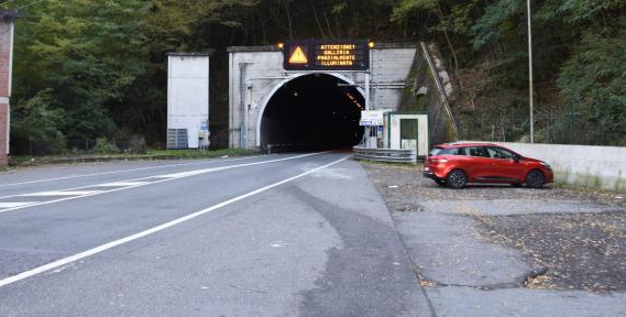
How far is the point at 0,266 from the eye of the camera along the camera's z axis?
6.16 metres

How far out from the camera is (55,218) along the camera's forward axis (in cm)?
978

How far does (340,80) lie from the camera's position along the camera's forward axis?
1856 inches

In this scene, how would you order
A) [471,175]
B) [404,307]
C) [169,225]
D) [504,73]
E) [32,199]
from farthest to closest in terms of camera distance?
[504,73], [471,175], [32,199], [169,225], [404,307]

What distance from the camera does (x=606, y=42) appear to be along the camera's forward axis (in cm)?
2188

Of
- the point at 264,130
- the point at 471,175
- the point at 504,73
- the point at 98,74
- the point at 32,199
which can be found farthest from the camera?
the point at 264,130

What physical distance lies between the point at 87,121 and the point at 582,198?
108ft

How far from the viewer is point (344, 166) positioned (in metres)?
28.1

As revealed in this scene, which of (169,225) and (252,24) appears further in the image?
(252,24)

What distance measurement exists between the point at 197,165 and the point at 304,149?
37392 mm

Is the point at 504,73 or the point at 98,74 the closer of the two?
the point at 504,73

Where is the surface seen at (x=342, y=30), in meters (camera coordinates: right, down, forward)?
(2.75, -12.04, 52.02)

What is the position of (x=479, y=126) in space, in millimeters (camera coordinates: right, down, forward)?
(8227, -1623, 28020)

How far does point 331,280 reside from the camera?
6222mm

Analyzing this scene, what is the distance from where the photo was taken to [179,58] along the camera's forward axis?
41.1 m

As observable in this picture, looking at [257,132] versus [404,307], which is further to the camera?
[257,132]

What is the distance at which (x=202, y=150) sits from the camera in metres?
41.6

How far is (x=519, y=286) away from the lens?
6.13 m

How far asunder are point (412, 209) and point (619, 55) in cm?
1339

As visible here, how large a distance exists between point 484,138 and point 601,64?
689cm

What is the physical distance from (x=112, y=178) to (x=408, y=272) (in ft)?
49.4

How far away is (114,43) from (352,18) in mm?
21634

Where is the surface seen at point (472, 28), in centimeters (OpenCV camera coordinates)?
(809, -665, 2858)
